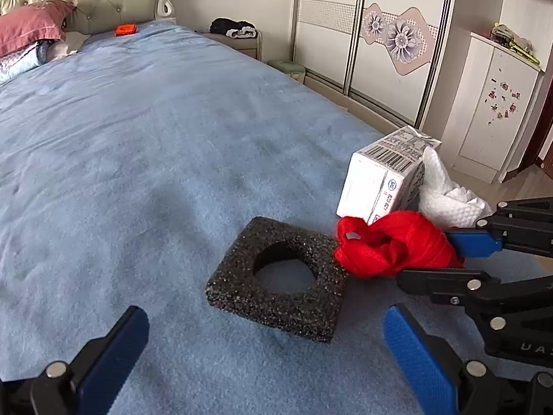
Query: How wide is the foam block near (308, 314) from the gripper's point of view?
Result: approximately 6.4 cm
